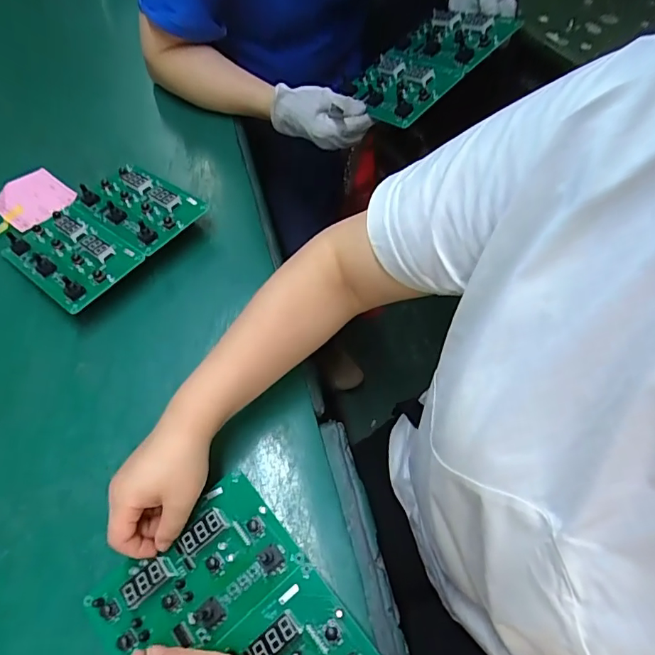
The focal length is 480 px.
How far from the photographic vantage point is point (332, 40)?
0.834 meters

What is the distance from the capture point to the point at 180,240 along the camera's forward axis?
1.945ft

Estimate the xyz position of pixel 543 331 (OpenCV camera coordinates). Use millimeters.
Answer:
(118, 2, 260)

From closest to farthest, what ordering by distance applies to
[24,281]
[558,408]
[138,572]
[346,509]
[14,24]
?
[558,408] < [138,572] < [346,509] < [24,281] < [14,24]

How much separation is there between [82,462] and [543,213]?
0.449m

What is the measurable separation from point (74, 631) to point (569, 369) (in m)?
0.432

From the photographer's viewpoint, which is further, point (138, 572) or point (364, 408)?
point (364, 408)

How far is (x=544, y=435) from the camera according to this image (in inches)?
9.96

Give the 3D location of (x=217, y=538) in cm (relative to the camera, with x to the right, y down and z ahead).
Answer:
(-9.4, 18.0, 40.6)

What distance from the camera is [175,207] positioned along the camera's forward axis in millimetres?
590

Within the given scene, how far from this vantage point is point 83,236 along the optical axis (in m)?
0.576

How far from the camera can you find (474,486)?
0.292m

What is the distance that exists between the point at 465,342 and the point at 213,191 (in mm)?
452

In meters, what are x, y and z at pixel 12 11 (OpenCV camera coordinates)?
(-0.619, -0.621, 0.964)

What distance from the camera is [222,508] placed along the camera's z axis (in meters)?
0.418

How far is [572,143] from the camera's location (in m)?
0.240

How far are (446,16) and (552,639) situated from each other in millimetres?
744

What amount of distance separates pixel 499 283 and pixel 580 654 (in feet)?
0.661

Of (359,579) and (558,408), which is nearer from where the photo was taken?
(558,408)

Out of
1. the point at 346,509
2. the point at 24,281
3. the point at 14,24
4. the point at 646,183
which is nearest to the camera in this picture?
the point at 646,183

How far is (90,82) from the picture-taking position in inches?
41.27

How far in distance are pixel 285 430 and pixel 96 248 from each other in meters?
0.308

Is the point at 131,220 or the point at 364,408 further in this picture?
the point at 364,408
